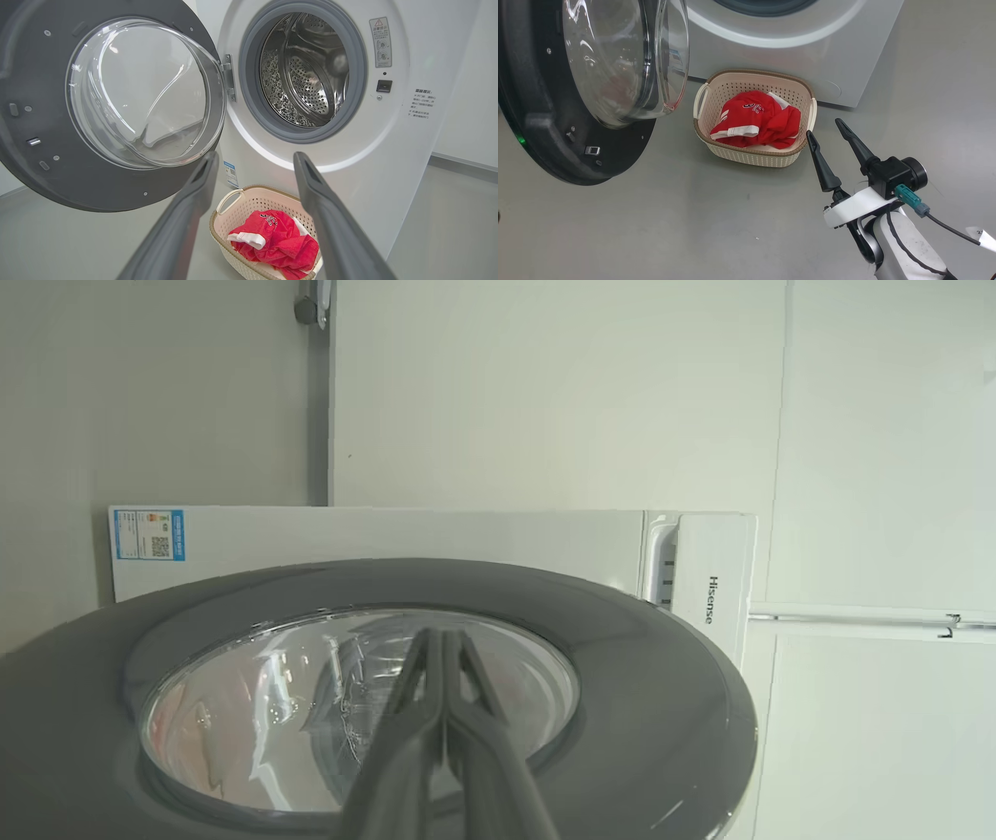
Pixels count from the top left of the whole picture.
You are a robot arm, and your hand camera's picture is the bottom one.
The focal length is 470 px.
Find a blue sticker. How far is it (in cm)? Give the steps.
Pixel: (149, 532)
Endpoints: (147, 560), (148, 509)
Apparent size = √((148 - 147)² + (560 - 509)²) = 51 px
Physical size ≈ 6.7 cm
Depth = focal length × physical size / apparent size = 470 × 6.7 / 51 = 61.7 cm
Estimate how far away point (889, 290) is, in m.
0.845
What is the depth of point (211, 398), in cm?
80.4
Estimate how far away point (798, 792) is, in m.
0.971
